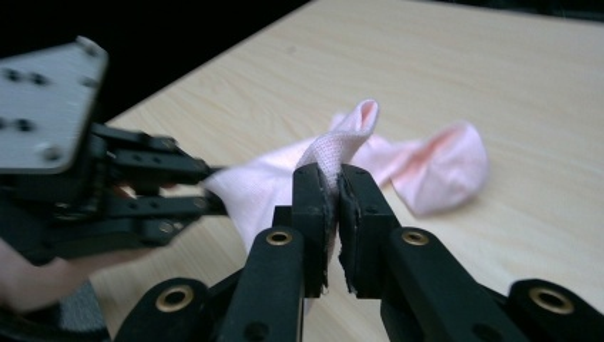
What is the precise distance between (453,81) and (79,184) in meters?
0.37

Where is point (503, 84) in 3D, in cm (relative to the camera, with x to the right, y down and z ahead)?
(22.2, -9.5, 33.6)

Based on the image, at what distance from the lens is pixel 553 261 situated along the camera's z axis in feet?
0.69

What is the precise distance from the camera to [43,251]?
0.14m

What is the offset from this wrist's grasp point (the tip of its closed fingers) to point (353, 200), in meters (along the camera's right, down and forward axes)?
(0.006, 0.000, -0.026)

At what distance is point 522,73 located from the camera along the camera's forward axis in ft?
1.12

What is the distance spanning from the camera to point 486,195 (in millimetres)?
254

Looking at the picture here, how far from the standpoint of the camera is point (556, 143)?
274mm

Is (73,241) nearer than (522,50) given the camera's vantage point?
Yes

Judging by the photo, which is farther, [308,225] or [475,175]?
[475,175]

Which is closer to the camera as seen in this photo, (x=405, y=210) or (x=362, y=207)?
(x=362, y=207)

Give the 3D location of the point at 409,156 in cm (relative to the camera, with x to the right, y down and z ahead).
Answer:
(9.7, -1.4, 27.4)

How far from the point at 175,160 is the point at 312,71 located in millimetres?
292

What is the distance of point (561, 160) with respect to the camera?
262mm

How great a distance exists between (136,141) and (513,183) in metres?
0.29

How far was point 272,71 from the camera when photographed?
0.46 meters

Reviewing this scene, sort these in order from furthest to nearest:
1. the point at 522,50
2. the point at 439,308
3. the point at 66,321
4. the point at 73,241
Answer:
the point at 522,50, the point at 66,321, the point at 73,241, the point at 439,308

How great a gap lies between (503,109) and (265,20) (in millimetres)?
543

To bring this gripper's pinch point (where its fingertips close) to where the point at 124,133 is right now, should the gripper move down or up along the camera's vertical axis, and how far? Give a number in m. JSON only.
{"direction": "up", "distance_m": 0.031}

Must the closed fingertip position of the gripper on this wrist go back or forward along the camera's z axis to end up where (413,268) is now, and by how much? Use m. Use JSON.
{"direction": "back", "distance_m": 0.052}

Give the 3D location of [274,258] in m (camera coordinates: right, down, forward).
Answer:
(-0.006, 0.018, 0.065)

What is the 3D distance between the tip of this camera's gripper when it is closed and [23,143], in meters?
0.12

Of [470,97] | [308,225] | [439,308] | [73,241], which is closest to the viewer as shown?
[439,308]

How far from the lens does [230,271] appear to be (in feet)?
0.85

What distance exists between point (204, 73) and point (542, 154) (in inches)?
17.94

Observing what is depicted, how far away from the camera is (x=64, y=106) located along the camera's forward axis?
12.8cm

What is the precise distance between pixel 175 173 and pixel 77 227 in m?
0.06
